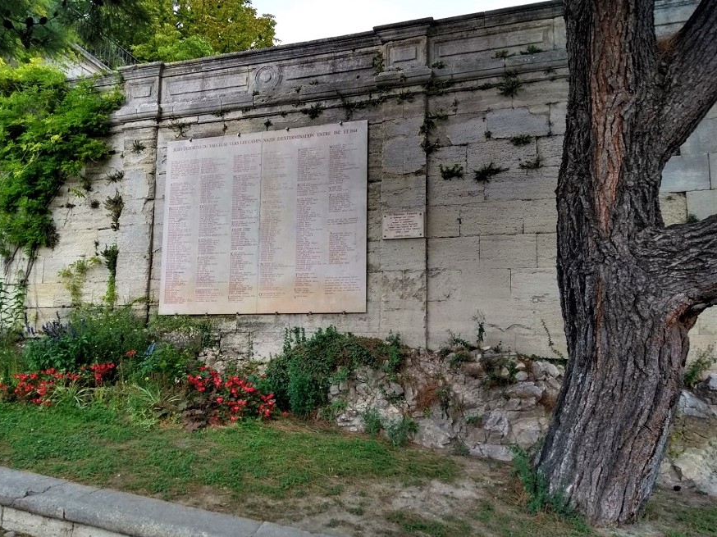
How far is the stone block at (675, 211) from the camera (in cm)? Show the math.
Edge pixels: (674, 192), (674, 224)
True size ≈ 30.3 cm
Size in the image = 224 - 192 = 32 px
Focal length ≈ 510 px
Distance = focal length · true size / size in the image = 510 · 30.3 / 32 = 482.9 cm
